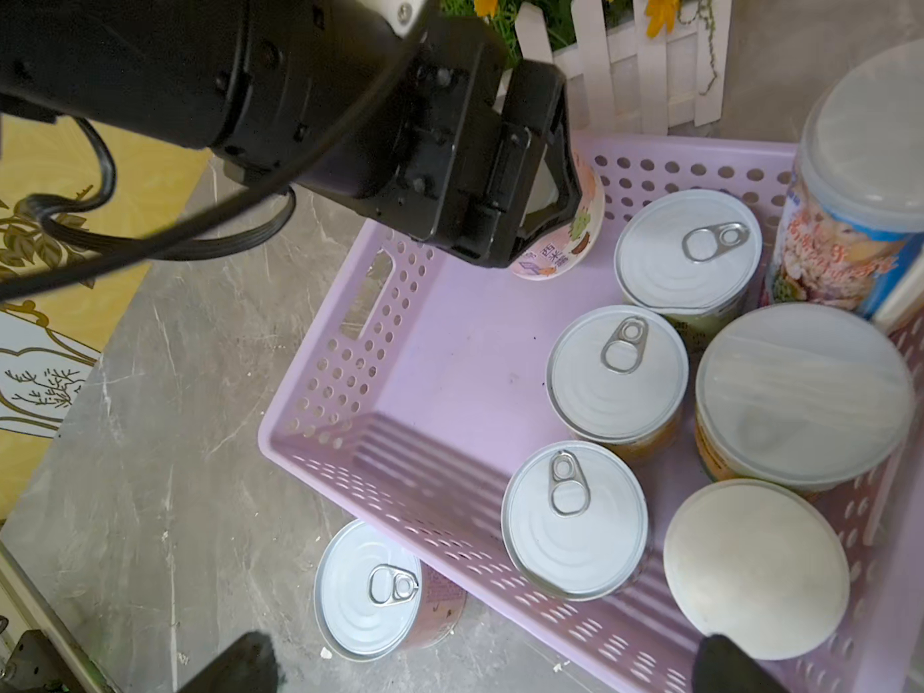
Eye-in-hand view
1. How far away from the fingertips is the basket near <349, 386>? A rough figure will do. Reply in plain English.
About 28 cm.
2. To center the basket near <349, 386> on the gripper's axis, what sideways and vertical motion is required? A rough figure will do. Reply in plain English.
Go 10 cm to the left and 6 cm down.
